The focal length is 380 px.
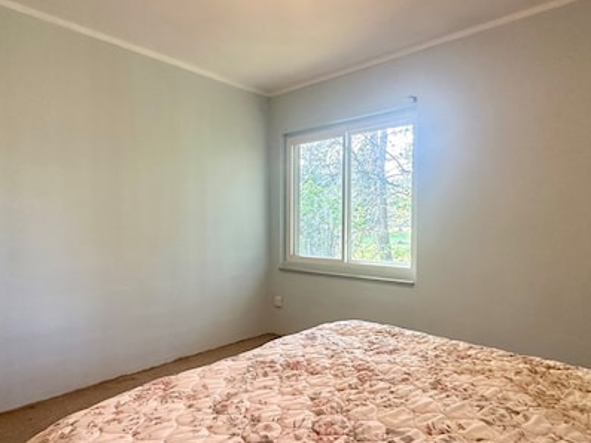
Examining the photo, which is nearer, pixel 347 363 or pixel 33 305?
pixel 347 363

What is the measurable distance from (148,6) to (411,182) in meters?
2.09

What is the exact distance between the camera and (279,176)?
3.74 metres

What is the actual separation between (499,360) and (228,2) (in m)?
2.26

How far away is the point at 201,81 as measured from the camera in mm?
3236

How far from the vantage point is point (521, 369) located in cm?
131

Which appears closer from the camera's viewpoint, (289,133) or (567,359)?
(567,359)

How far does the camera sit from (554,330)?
2.28 metres

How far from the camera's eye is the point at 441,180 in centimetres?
272

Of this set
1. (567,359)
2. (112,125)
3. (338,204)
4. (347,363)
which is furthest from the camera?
(338,204)

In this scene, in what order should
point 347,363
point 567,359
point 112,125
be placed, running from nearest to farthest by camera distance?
1. point 347,363
2. point 567,359
3. point 112,125

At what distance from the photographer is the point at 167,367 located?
290 cm

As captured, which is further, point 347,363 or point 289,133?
point 289,133

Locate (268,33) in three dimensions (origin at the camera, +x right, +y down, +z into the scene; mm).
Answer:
(-191, -1265, 2617)

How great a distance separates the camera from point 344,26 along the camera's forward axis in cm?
254

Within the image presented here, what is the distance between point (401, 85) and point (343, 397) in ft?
8.10

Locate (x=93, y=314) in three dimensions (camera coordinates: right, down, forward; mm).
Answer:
(-1402, 644, 2545)

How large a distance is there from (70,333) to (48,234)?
0.67m

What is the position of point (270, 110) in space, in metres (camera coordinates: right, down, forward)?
(-0.26, -1.09, 3.81)

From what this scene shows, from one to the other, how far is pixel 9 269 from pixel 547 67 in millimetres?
3387

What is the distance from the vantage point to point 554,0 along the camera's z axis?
2289 millimetres

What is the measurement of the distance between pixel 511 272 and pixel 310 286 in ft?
5.33

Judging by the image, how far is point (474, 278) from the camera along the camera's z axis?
257cm
